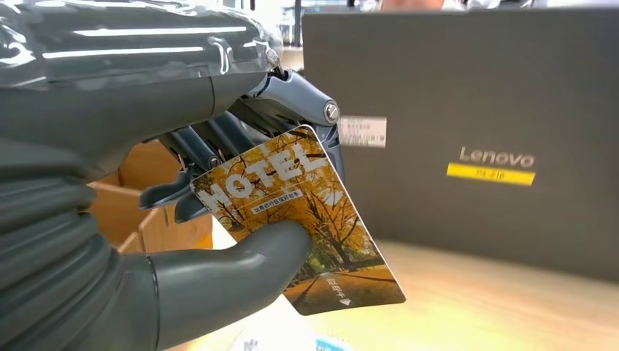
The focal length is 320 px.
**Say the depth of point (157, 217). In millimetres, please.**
224 millimeters

